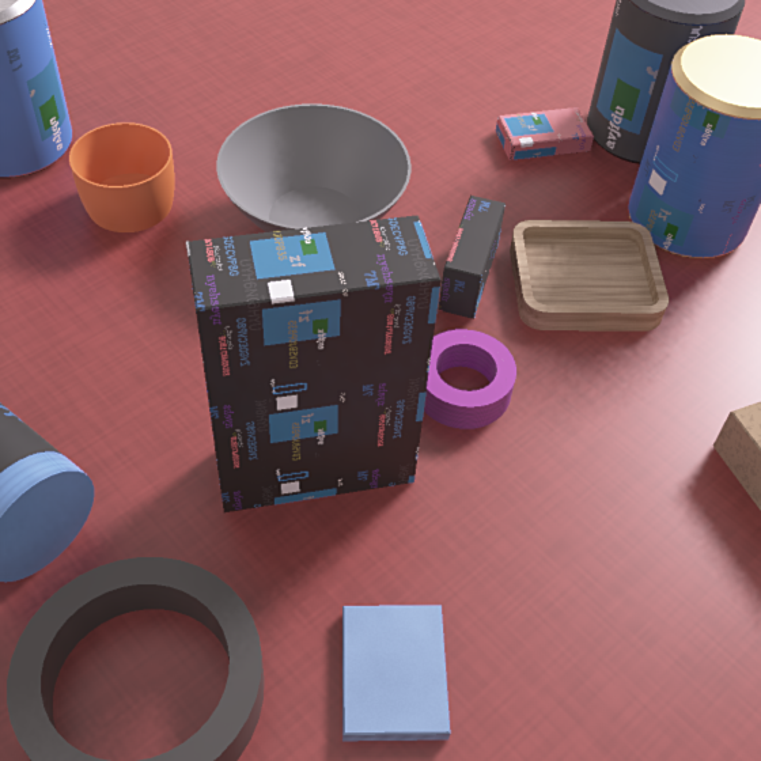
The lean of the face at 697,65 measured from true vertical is 90°.
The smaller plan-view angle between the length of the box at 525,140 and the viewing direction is 74°.
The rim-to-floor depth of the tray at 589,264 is 1.0cm.
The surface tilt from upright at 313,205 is 90°.
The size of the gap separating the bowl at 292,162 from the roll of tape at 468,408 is 7.5cm.
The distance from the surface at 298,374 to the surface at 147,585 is 11.5cm.
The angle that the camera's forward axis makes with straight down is 39°.
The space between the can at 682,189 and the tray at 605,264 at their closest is 0.4cm.
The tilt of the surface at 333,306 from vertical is 0°.
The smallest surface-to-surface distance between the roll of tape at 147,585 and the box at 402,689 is 3.4cm.
